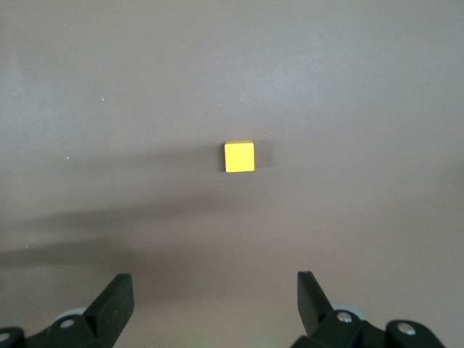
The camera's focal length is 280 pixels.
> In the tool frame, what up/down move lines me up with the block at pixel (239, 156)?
Move 0.054 meters up.
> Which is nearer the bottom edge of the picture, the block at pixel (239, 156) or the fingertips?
The fingertips are closer to the bottom edge than the block at pixel (239, 156).
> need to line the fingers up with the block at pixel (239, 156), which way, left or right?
For the block at pixel (239, 156), it's right.
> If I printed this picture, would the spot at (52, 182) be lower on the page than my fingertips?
No.
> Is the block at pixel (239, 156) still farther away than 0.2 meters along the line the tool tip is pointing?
Yes
